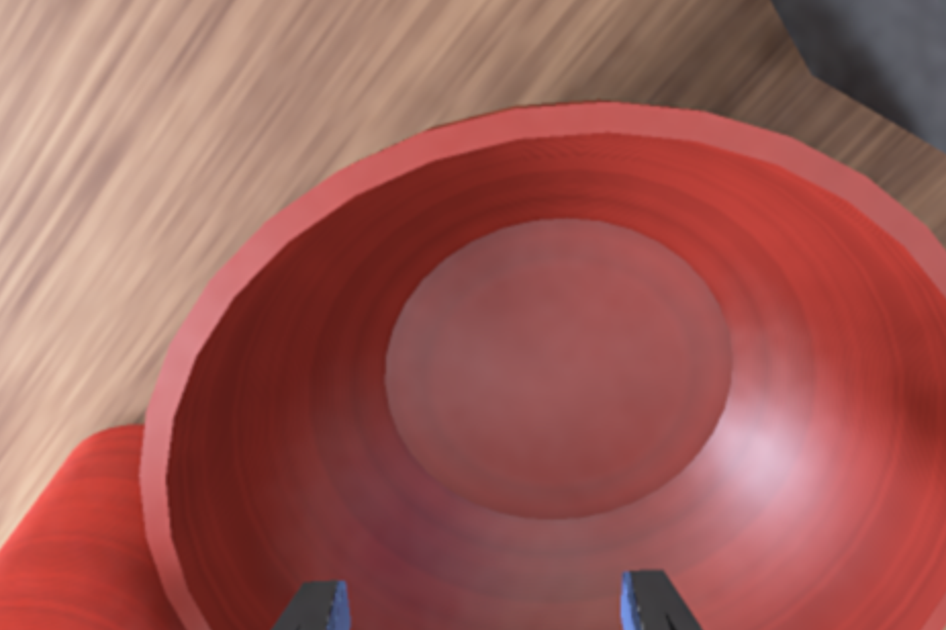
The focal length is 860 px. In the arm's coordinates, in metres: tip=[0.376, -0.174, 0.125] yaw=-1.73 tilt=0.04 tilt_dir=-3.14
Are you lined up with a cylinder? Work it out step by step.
Cylinder: at (66, 596)
Spot straight below the gripper: (486, 400)
Error right in the image ≈ -0.055 m
Error up in the image ≈ -0.006 m
Image right, in the arm's axes = (cos(yaw), sin(yaw)) = (cos(-1.73), sin(-1.73)) = (-0.159, -0.987)
Image up, in the arm's axes = (-sin(yaw), cos(yaw)) = (0.987, -0.159)
Move = error right * image right + error up * image up = -0.055 * (-0.159, -0.987) + (-0.006) * (0.987, -0.159) = (0.003, 0.055) m
New position = tip + move = (0.376, -0.174) + (0.003, 0.055) = (0.379, -0.119) m
Distance to move = sqrt(0.003^2 + 0.055^2) = 0.055 m
Lined up (within 0.02 m)? 0.055 >= 0.02, so no
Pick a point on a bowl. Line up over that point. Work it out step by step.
Bowl: at (583, 412)
Spot straight below the gripper: (486, 400)
Error right in the image ≈ 0.016 m
Error up in the image ≈ -0.004 m
Image right, in the arm's axes = (cos(yaw), sin(yaw)) = (cos(-1.73), sin(-1.73)) = (-0.159, -0.987)
Image up, in the arm's axes = (-sin(yaw), cos(yaw)) = (0.987, -0.159)
Move = error right * image right + error up * image up = 0.016 * (-0.159, -0.987) + (-0.004) * (0.987, -0.159) = (-0.006, -0.015) m
New position = tip + move = (0.376, -0.174) + (-0.006, -0.015) = (0.370, -0.189) m
Distance to move = sqrt((-0.006)^2 + (-0.015)^2) = 0.016 m
Lined up to begin with (within 0.02 m)? 0.016 < 0.02, so yes
